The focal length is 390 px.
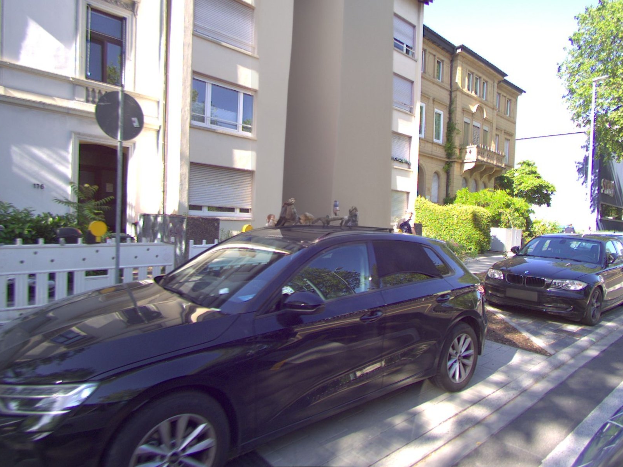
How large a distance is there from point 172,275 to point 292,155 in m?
13.1

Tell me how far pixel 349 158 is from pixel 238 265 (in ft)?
43.4

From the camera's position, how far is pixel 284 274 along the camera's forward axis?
13.4 ft

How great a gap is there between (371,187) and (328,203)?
2.46 metres

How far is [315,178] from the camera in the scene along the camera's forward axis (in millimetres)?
16693

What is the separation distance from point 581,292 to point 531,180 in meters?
23.3

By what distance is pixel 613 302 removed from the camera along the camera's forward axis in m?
6.77

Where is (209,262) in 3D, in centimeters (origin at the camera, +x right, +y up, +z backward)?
(-92, -25, -350)

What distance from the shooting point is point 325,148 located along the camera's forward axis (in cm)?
1695

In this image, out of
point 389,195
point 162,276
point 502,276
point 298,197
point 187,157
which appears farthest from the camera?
point 389,195

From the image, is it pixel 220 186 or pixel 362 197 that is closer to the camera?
pixel 220 186

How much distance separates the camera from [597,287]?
237 inches

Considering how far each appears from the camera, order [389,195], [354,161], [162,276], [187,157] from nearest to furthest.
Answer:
1. [162,276]
2. [187,157]
3. [354,161]
4. [389,195]

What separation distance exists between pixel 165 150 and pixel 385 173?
412 inches

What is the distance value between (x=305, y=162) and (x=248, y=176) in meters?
3.22

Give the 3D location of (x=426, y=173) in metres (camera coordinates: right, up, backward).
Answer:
(6.76, 3.40, -22.71)

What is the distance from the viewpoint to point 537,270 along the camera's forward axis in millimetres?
6240

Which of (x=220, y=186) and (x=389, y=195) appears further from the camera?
(x=389, y=195)

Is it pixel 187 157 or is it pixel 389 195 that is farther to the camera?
pixel 389 195

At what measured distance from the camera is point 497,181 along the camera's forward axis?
1139 inches

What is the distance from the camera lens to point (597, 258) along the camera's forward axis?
7.46 metres

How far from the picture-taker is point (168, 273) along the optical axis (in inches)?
131

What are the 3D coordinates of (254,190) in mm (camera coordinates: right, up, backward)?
(-2061, 1522, -14039)
